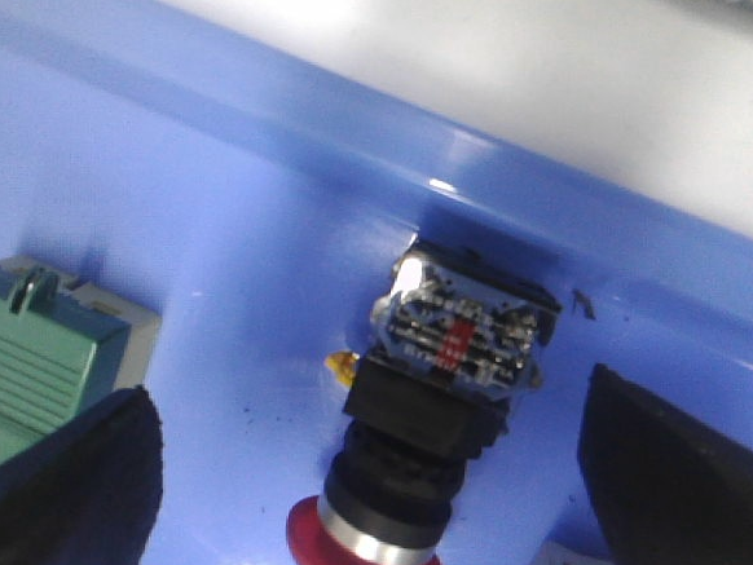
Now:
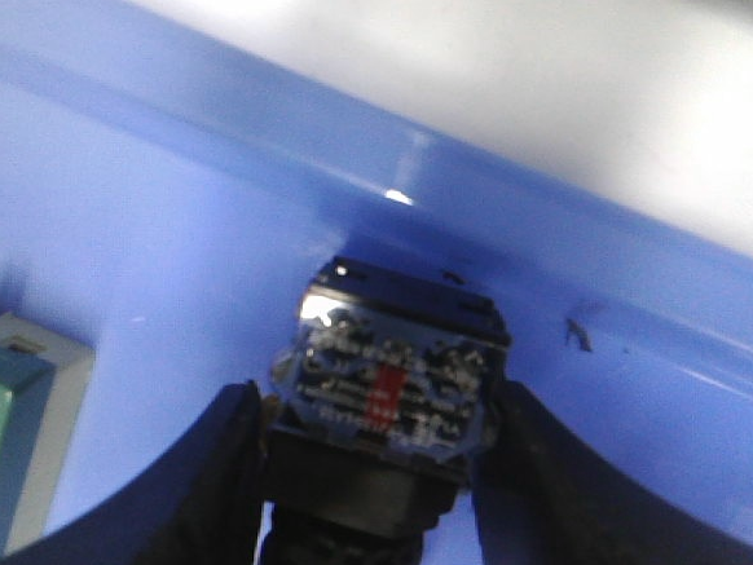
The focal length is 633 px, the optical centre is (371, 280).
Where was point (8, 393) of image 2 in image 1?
[93, 344]
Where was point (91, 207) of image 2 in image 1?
[160, 193]
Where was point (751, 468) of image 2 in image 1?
[743, 428]
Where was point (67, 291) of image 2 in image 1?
[139, 265]
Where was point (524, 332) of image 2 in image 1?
hidden
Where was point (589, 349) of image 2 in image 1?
[593, 318]
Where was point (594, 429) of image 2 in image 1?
hidden
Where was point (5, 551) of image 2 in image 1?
hidden
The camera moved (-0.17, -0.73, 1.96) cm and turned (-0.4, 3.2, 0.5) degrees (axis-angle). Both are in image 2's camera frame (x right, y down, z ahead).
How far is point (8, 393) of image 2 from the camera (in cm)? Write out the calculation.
In image 1: (93, 344)
Lens distortion: small
With the camera's turn undone = (93, 344) rotated by (0.4, -3.2, -0.5) degrees = (51, 344)
Shift in y = 344 - 393 = -49 px
Pixels from centre = 344 - 280 = 64 px
Depth = (focal length * move down - pixels from centre * move ahead) / shift = (633 * (-0.73) - 64 * 1.96) / (-49) = (-462.09 - 125.44) / (-49) = -587.53 / (-49) = 12.0 cm
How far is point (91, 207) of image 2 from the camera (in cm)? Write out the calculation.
In image 1: (160, 193)
Lens distortion: small
With the camera's turn undone = (160, 193) rotated by (0.4, -3.2, -0.5) degrees = (119, 189)
Shift in x = 119 - 91 = 28 px
Pixels from centre = 119 - 371 = -252 px
Depth = (focal length * move right - pixels from centre * move ahead) / shift = (633 * (-0.17) - (-252) * 1.96) / 28 = (-107.61 - (-493.92)) / 28 = 386.31 / 28 = 13.8 cm
